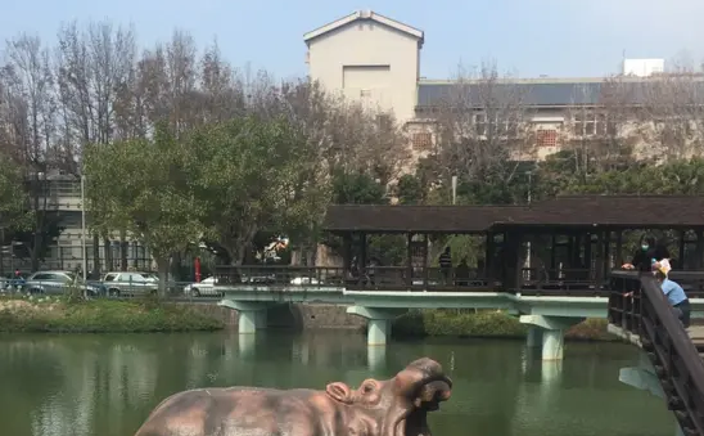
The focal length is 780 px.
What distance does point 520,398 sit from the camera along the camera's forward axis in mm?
20679

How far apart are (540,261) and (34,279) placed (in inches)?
1020

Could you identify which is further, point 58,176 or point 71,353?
point 58,176

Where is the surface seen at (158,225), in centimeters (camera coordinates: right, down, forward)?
(-856, 34, 3388)

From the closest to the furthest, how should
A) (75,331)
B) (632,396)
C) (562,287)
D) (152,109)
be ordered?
(632,396) → (562,287) → (75,331) → (152,109)

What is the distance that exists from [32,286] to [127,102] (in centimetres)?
1277

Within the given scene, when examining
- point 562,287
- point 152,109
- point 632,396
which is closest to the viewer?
point 632,396

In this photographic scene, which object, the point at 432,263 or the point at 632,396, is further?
the point at 432,263

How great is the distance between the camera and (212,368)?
80.2ft

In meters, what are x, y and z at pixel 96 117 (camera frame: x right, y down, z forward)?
(-15.38, -6.05, 46.15)

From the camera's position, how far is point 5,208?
37957mm

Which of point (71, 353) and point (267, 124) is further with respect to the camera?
point (267, 124)

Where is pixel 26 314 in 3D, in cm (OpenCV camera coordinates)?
(-1422, 420, 3294)

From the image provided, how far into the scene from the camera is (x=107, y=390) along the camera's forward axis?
20329mm

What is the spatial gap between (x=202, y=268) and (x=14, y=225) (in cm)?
1133

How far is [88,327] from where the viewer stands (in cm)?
3239

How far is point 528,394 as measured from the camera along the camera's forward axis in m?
21.3

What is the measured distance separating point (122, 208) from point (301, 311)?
9536 mm

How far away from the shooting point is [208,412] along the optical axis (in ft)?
36.3

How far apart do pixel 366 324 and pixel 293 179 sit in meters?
7.57

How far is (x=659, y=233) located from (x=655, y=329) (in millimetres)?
22952

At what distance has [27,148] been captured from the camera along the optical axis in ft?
150

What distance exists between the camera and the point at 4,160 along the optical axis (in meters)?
40.2
